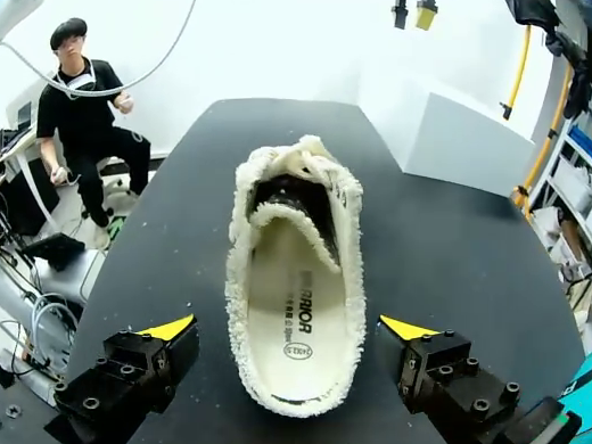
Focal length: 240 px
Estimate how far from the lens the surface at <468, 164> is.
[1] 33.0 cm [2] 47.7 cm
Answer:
1
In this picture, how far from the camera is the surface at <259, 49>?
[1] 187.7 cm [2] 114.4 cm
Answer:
2
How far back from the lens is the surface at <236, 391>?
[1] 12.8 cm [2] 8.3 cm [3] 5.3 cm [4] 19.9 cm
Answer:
1
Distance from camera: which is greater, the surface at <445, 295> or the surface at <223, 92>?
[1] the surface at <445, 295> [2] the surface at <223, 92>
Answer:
2
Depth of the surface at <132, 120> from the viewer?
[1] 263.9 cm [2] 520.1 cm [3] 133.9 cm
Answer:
3
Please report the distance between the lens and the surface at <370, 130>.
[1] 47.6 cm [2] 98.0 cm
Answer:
1
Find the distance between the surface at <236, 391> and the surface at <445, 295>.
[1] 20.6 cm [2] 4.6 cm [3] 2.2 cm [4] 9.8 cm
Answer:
1
